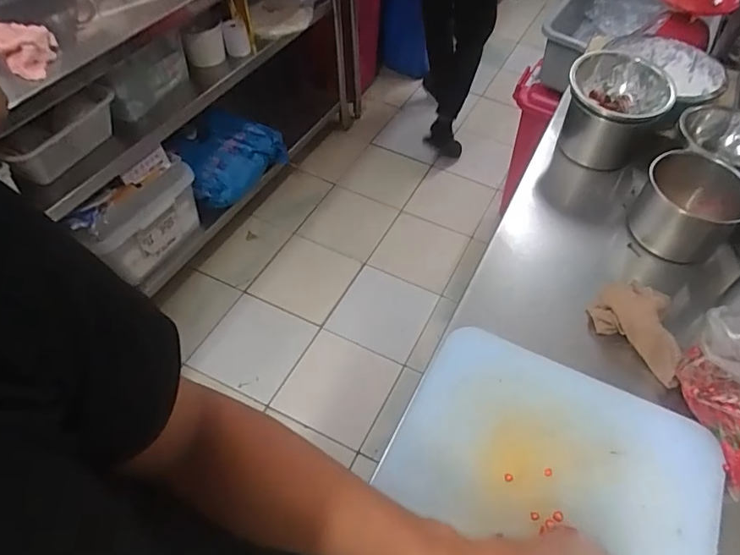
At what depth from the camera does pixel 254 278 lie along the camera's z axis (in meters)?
1.85

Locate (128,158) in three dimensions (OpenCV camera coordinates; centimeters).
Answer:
(-66.2, -32.9, 142.9)

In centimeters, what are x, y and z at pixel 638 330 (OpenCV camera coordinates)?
(35.6, 7.0, 62.2)

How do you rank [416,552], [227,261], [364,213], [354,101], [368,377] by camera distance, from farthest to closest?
[354,101], [364,213], [227,261], [368,377], [416,552]

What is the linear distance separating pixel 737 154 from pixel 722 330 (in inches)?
17.67

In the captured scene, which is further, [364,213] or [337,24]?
[364,213]

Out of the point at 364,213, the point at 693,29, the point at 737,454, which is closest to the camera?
the point at 737,454

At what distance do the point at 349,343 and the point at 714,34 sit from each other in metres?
1.30

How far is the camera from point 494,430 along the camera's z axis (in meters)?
0.56

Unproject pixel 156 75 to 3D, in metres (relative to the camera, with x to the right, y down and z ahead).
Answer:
(-0.584, -0.558, 1.421)

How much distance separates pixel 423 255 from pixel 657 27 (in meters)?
1.06

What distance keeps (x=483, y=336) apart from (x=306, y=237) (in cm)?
151.7

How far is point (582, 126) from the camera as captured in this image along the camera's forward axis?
84.6cm

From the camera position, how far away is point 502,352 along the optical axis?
606mm

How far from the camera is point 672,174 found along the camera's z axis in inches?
28.81

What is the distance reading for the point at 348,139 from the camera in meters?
2.21

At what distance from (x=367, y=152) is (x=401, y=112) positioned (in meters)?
0.43

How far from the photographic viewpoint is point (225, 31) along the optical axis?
1546 millimetres

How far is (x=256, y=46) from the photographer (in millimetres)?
1653

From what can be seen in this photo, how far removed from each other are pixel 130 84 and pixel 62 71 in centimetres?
20.8

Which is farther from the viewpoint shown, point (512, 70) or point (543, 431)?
point (512, 70)

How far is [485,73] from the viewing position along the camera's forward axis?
7.650 ft

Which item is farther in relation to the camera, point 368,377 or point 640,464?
point 368,377
